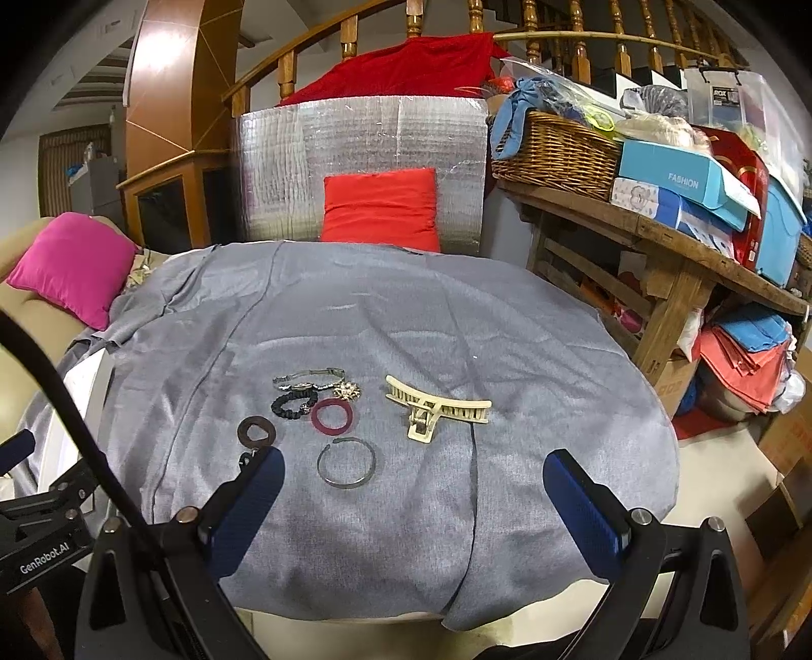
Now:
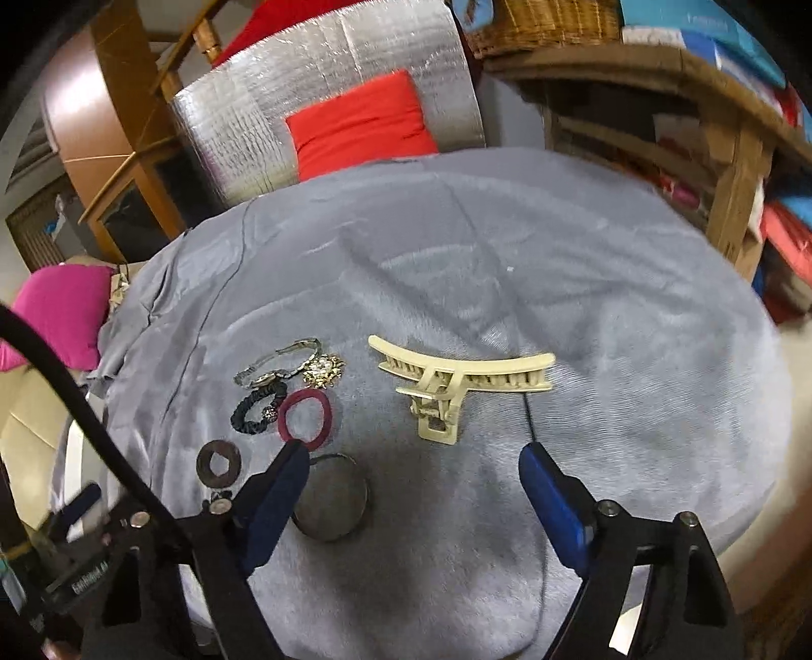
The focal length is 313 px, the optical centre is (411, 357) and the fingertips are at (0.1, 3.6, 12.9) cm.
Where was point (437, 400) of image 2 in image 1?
[427, 413]
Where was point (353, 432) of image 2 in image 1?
[366, 428]
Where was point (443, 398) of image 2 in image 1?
[430, 413]
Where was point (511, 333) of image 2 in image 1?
[469, 392]
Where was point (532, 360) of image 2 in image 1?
[480, 402]
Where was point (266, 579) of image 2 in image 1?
[287, 513]
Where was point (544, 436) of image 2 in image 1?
[479, 444]
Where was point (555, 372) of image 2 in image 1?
[491, 415]
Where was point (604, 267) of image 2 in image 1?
[537, 366]
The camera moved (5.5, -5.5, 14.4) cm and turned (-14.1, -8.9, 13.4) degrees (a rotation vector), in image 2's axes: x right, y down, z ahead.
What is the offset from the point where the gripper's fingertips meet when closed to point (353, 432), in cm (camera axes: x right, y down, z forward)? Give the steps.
Same point in image 1: (366, 428)
Lens distortion: small
Without the rotation = (366, 428) rotated by (14.1, 8.9, -13.4) degrees = (423, 353)
Disparity in y = 353 - 432 = -79 px
Pixels from centre = 353 - 357 = -4 px
Depth = (focal length × move down - pixels from centre × move ahead) / disparity = (313 × (-5.5) - (-4) × 14.4) / (-79) = (-1721.5 - (-57.6)) / (-79) = -1663.9 / (-79) = 21.1 cm
Right of the camera ≈ -4.0 cm
Down from the camera ≈ 5.2 cm
From the fingertips = (right, down, depth) - fingertips = (-4.0, 5.2, 21.1) - (0.1, 3.6, 12.9) = (-4.1, 1.6, 8.2) cm
Is that point where the fingertips would close? no
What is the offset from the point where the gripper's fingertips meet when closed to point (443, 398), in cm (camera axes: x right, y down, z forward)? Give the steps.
Same point in image 1: (430, 413)
Lens distortion: small
Without the rotation = (430, 413) rotated by (14.1, 8.9, -13.4) degrees = (483, 325)
Disparity in y = 325 - 398 = -73 px
Pixels from centre = 325 - 357 = -32 px
Depth = (focal length × move down - pixels from centre × move ahead) / disparity = (313 × (-5.5) - (-32) × 14.4) / (-73) = (-1721.5 - (-460.8)) / (-73) = -1260.7 / (-73) = 17.3 cm
Right of the camera = (x - centre x) × depth / focal length = (443 - 411) × 17.3 / 313 = 1.8 cm
Down from the camera = (y - centre y) × depth / focal length = (398 - 357) × 17.3 / 313 = 2.3 cm
From the fingertips = (right, down, depth) - fingertips = (1.8, 2.3, 17.3) - (0.1, 3.6, 12.9) = (1.7, -1.3, 4.4) cm
Is that point where the fingertips would close? no
